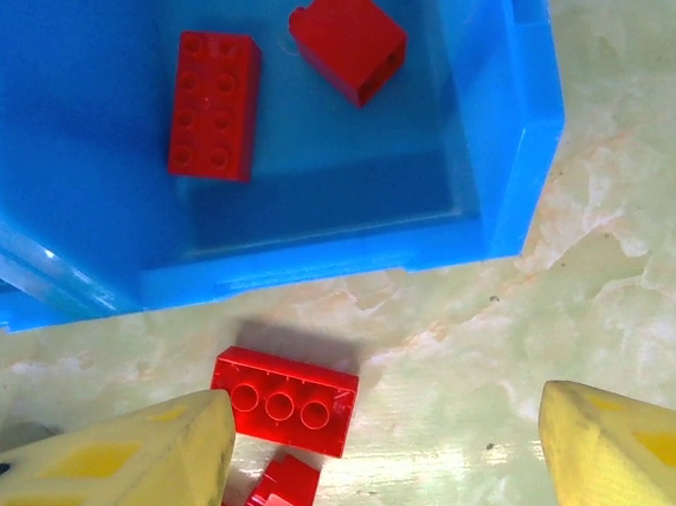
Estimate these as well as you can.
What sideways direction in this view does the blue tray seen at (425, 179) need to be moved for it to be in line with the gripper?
left
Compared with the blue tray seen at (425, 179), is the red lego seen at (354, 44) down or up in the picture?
up
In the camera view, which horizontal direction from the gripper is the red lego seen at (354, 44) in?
left
